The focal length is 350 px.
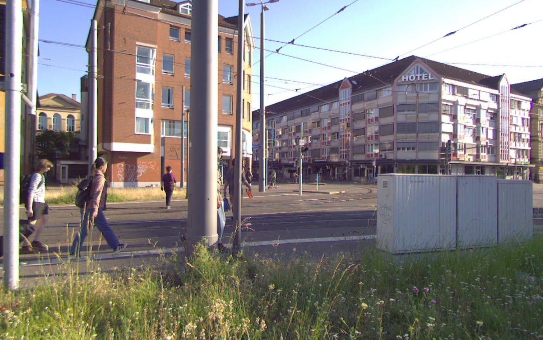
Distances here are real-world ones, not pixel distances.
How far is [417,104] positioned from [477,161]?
50.4 feet

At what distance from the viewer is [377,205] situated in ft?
17.4

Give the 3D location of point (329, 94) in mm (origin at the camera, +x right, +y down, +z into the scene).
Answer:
(11987, -15172, 75178)

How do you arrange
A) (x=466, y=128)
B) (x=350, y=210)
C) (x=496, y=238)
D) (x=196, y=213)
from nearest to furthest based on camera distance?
1. (x=196, y=213)
2. (x=496, y=238)
3. (x=350, y=210)
4. (x=466, y=128)

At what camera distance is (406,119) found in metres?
59.1

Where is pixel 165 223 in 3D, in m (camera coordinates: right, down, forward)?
(-2.73, 1.34, 8.97)

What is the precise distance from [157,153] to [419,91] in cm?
4372

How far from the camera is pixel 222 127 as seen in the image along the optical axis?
126 ft

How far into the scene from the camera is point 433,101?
58.1 meters

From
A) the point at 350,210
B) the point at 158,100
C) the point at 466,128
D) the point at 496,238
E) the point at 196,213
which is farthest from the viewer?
the point at 466,128

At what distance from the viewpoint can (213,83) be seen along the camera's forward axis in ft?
14.5

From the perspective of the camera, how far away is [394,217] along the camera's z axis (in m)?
5.14

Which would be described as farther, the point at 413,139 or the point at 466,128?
the point at 466,128

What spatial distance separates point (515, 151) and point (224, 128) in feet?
206

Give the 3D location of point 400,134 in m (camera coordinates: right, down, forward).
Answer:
(20.96, -5.63, 59.19)

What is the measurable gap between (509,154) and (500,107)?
29.5 feet

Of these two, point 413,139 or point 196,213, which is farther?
point 413,139

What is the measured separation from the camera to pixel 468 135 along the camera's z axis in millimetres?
63623

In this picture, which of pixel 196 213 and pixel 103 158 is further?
pixel 103 158

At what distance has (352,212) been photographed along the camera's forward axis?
489 inches

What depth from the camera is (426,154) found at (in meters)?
58.5

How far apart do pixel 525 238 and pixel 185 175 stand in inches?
205

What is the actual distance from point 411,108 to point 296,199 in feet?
186
